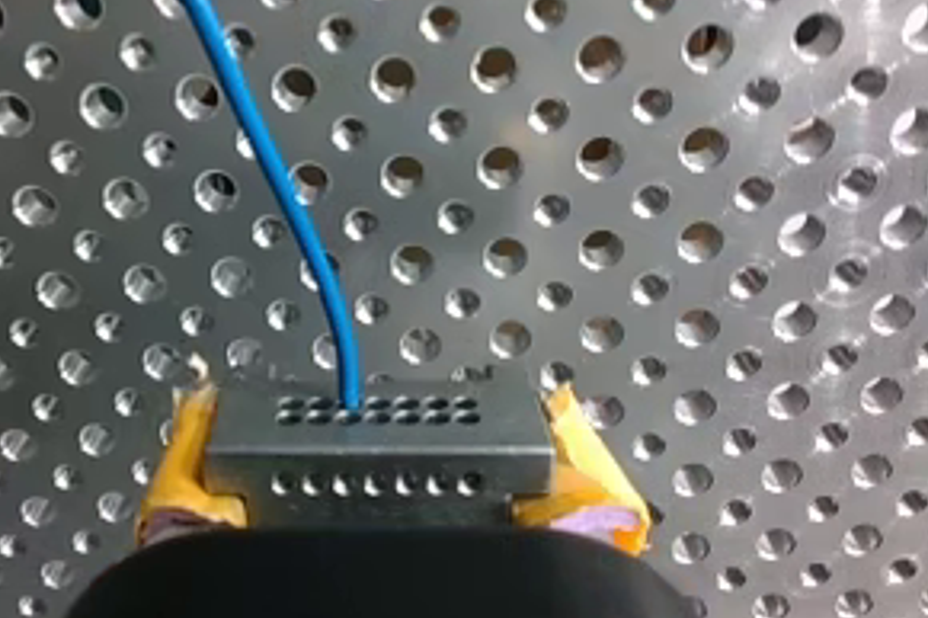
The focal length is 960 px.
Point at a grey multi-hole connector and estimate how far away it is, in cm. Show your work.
Position in the image: (417, 462)
Endpoints: (209, 453), (552, 453)
Apparent span = 552 - 209 = 343 px
Physical span ≈ 4.0 cm
Depth = focal length × physical span / apparent span = 960 × 4.0 / 343 = 11.2 cm
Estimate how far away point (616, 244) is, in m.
0.208
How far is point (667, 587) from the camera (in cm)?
8.3
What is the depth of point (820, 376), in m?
0.214
